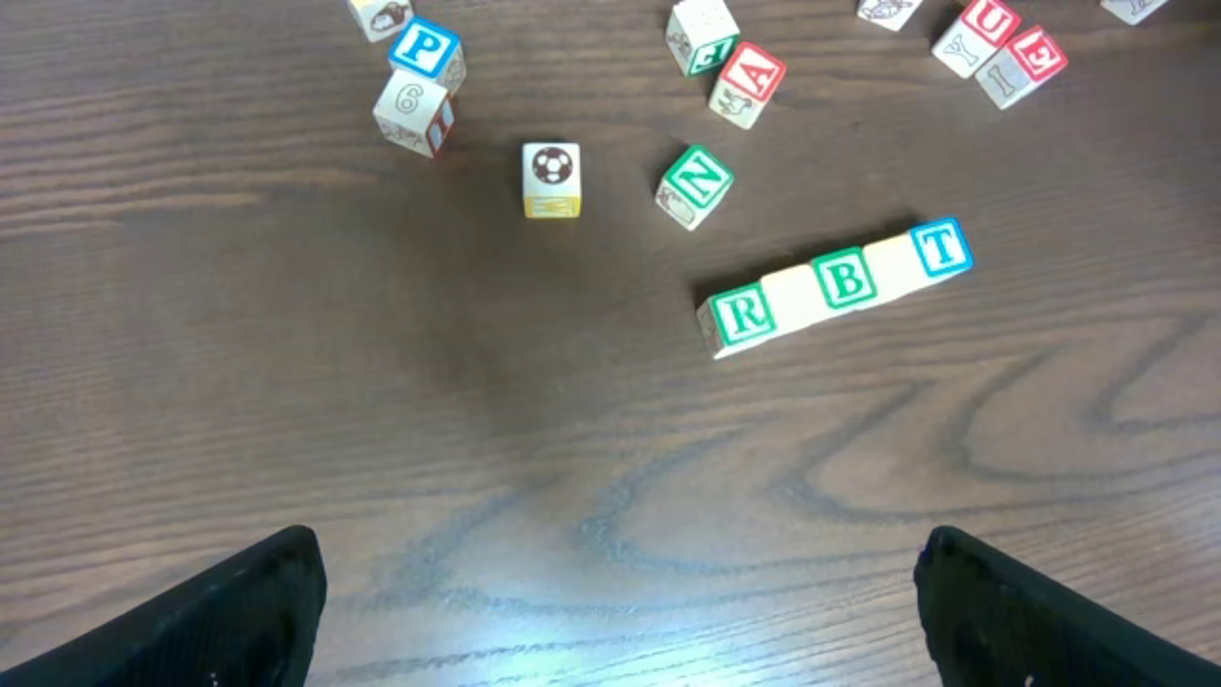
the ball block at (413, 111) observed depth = 32.3 cm.
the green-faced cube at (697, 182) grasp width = 3.8 cm.
